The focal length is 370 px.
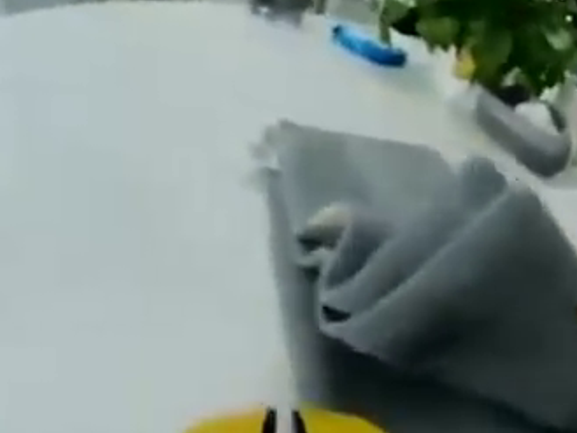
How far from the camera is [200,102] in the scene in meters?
0.388

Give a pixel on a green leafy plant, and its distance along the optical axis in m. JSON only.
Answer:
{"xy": [491, 11], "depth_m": 0.447}

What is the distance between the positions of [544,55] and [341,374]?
54.9cm

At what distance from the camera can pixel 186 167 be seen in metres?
0.288

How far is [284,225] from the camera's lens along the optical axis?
0.258m

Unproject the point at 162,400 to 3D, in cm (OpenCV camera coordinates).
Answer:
(-5.7, 8.3, 14.8)

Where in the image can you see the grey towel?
(439,291)

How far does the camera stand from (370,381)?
177 mm

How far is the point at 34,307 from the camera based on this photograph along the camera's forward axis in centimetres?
16.3

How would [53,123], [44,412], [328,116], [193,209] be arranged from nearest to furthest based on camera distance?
1. [44,412]
2. [193,209]
3. [53,123]
4. [328,116]

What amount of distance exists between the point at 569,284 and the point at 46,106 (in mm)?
460

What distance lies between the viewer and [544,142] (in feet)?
1.480

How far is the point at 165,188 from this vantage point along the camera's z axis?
0.262m

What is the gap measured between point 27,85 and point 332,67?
18.74 inches

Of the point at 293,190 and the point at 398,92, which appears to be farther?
the point at 398,92

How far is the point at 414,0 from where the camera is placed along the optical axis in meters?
0.538

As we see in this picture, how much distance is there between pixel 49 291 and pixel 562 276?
0.833ft

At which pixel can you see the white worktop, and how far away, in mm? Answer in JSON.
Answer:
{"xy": [0, 230], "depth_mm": 196}

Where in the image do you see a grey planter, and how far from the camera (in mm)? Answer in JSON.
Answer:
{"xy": [527, 134], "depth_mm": 463}

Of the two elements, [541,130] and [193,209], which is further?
[541,130]

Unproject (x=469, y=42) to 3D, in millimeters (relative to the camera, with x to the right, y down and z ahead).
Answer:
(280, -277, 489)
